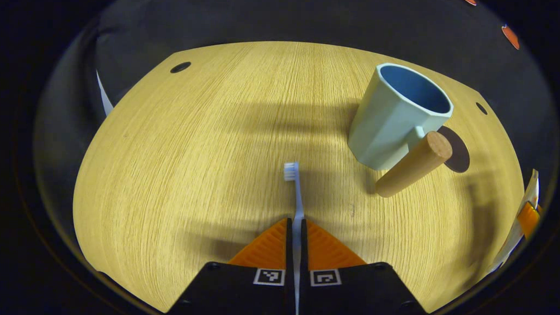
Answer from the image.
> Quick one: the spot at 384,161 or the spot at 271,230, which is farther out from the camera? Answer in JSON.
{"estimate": "spot at 384,161"}
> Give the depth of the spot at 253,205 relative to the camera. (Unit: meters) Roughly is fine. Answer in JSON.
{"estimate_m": 0.17}
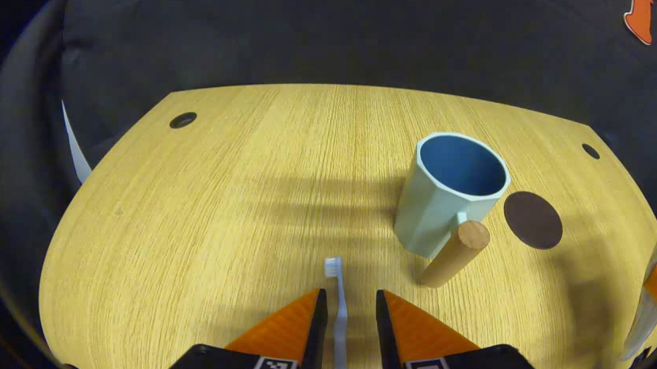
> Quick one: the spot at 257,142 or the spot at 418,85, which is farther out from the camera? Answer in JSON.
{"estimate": "spot at 418,85"}
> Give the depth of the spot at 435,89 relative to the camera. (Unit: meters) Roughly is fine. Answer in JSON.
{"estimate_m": 0.45}
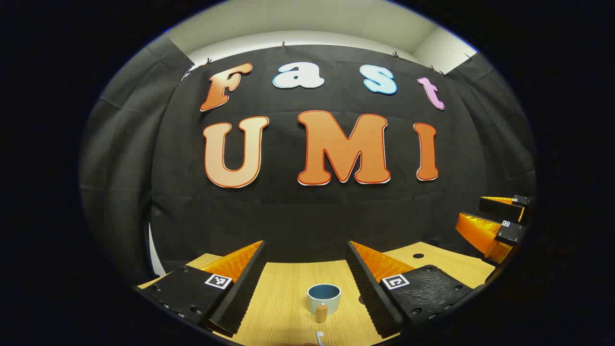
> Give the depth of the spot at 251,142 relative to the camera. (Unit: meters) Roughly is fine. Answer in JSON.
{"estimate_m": 0.57}
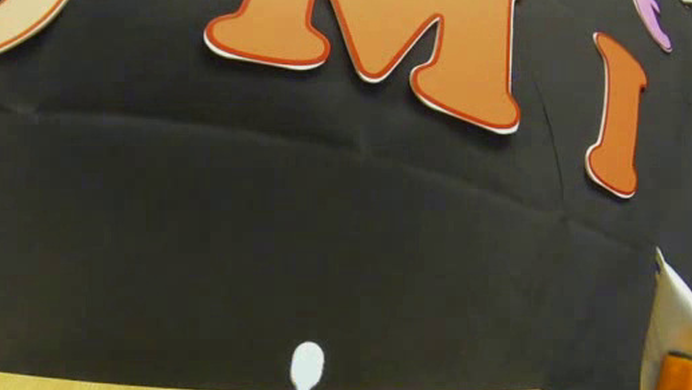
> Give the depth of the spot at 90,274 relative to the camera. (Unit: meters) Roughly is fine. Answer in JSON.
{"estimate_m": 0.36}
